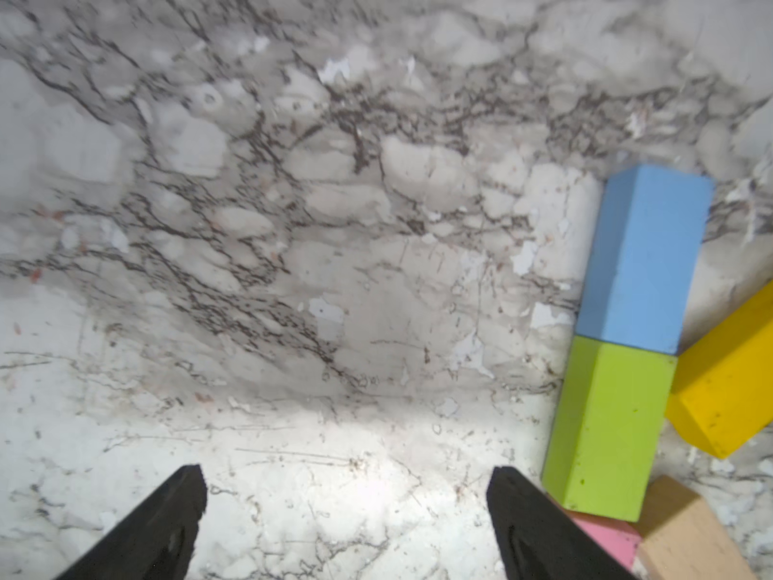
In the gripper's frame of reference, is the blue block at pixel (655, 200) up or down from the jaws' axis, and how much (cm)? Count down as positive.

-6.4

Move the jaws to point at the yellow block at pixel (716, 377): how far each way (cm)? Count right and down as positive.

13.8, -0.9

Align with the blue block at pixel (655, 200): left or right?

right

Measured only along the gripper's pointing direction, how far away from the fingertips is the blue block at pixel (655, 200) (cm)?

5.6

Estimate how far from the lens the yellow block at pixel (716, 377) is. Report lengths in cm.

12.0

